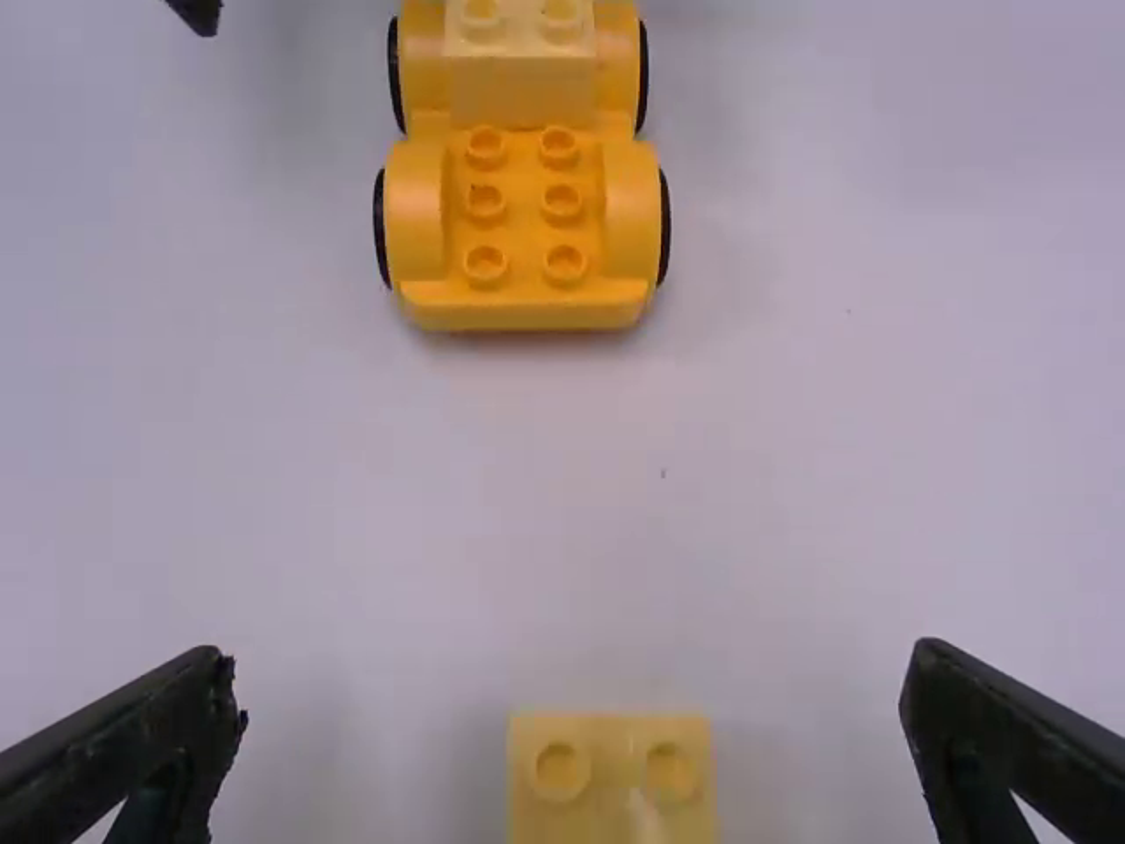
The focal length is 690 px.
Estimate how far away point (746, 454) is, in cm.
14.8
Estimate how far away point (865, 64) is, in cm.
20.1
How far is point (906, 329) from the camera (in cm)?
16.3
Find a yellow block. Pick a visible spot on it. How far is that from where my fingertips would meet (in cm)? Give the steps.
Where the fingertips would meet: at (569, 683), depth ~ 9.5 cm
Yellow block: at (610, 774), depth ~ 10.3 cm
Ahead = object depth - fingertip depth = 10.3 - 9.5 = 0.8 cm
Right of the fingertips ~ 0.6 cm
Down from the fingertips ~ 1.7 cm
Distance = sqrt(ahead**2 + right**2 + down**2) = sqrt(0.8**2 + 0.6**2 + 1.7**2) = 2.0 cm
